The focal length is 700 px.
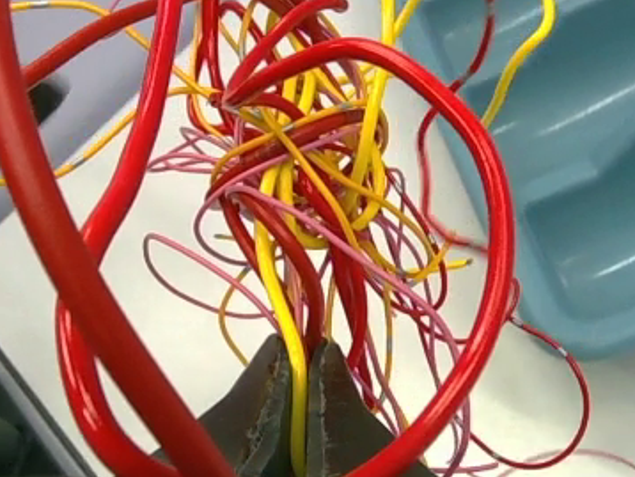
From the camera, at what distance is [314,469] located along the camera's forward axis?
0.082 metres

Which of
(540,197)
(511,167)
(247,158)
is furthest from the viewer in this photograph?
(511,167)

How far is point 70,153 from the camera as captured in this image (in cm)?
77.2

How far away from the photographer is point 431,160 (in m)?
0.550

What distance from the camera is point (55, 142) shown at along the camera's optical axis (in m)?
0.759

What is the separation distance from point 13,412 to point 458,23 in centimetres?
47.4

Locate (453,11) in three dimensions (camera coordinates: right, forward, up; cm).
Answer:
(11.2, 58.3, 18.7)

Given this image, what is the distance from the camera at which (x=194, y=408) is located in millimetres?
488

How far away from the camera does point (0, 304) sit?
0.644m

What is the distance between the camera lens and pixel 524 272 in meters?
0.349

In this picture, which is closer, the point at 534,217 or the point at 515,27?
the point at 534,217

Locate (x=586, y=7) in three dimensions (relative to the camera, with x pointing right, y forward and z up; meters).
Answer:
(0.181, 0.475, 0.155)

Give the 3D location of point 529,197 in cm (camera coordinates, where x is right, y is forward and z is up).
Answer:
(12.8, 42.3, 2.4)

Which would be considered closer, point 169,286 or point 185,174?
point 169,286

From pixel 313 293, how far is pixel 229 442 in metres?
0.053

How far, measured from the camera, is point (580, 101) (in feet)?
1.631

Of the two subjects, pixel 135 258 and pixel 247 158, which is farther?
pixel 135 258

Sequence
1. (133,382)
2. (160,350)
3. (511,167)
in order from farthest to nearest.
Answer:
1. (160,350)
2. (511,167)
3. (133,382)

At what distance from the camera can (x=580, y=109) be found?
0.497 metres

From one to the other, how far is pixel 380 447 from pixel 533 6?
557 millimetres

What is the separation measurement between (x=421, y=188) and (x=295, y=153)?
37.8cm

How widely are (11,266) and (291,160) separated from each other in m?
0.602

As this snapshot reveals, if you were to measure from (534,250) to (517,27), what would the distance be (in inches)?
11.06
